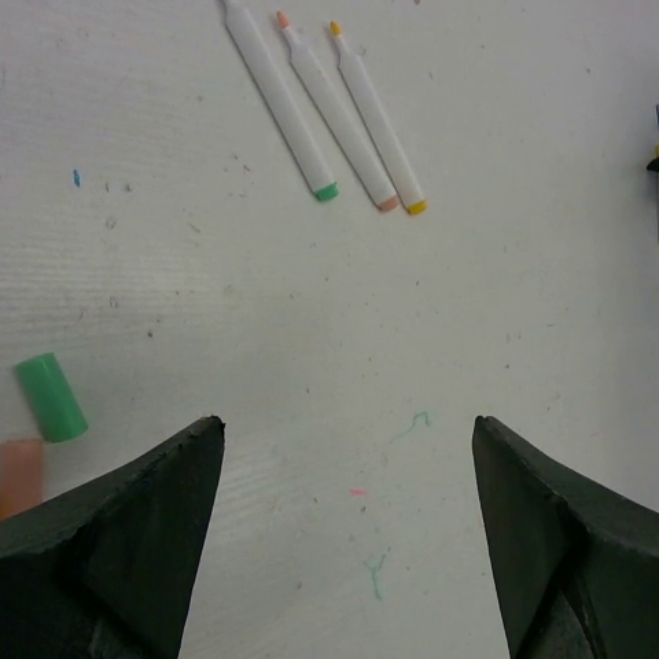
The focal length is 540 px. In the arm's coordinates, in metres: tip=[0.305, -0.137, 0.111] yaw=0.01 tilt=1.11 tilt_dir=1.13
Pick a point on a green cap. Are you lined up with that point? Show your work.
Green cap: pixel (51, 398)
Going straight down, the gripper lands at: (197, 408)
Error right in the picture ~ -0.056 m
Error up in the picture ~ 0.005 m
Picture right, in the arm's axes = (cos(yaw), sin(yaw)) = (cos(0.01), sin(0.01)) = (1.000, 0.010)
Picture up, in the arm's axes = (-sin(yaw), cos(yaw)) = (-0.010, 1.000)
Move = error right * picture right + error up * picture up = -0.056 * (1.000, 0.010) + 0.005 * (-0.010, 1.000) = (-0.056, 0.004) m
Target = tip + move = (0.305, -0.137) + (-0.056, 0.004) = (0.249, -0.133) m
Distance to move = sqrt((-0.056)**2 + 0.004**2) = 0.056 m
Lined up (within 0.02 m)? 0.056 >= 0.02, so no
